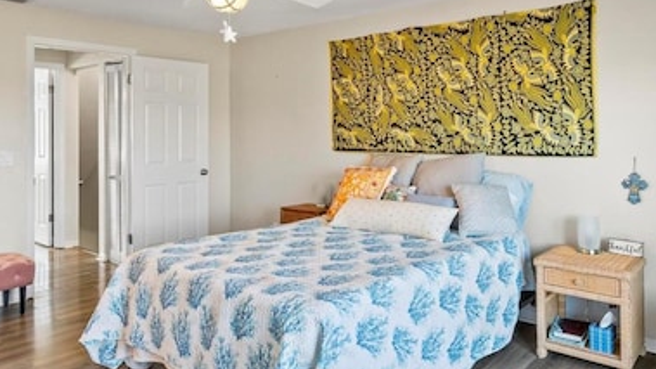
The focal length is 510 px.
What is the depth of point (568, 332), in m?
3.052
